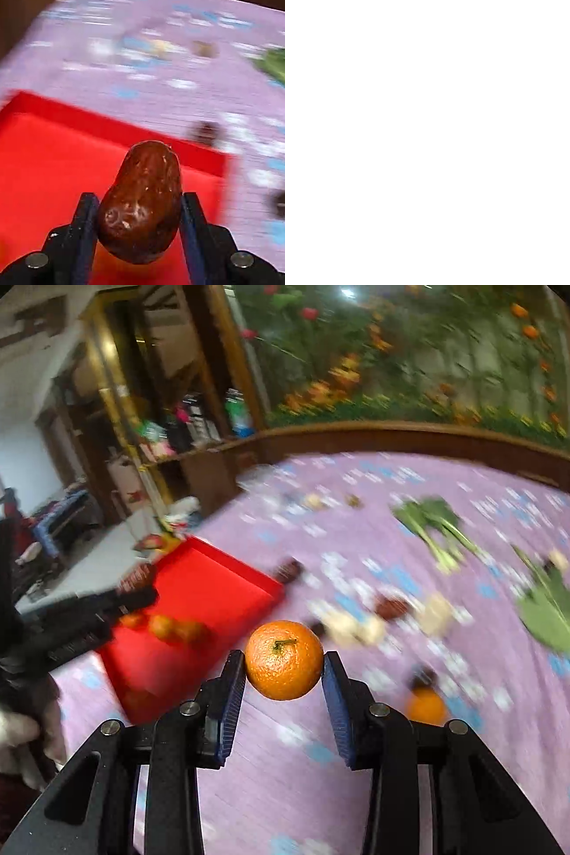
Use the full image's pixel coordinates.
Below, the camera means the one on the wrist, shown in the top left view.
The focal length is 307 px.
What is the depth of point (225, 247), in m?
0.083
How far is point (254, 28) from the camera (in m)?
0.593
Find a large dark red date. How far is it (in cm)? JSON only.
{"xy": [142, 203], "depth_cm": 10.1}
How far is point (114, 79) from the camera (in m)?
0.405
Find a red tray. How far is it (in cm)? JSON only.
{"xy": [21, 164], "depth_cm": 27.1}
